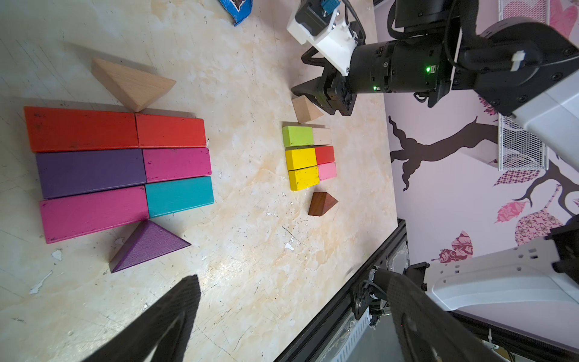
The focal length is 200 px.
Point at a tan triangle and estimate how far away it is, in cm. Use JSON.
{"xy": [131, 83], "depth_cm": 16.3}
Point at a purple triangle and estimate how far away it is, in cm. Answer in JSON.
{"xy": [147, 246], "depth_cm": 16.5}
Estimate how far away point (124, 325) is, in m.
0.175
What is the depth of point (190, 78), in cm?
22.4
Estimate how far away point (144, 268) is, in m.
0.186
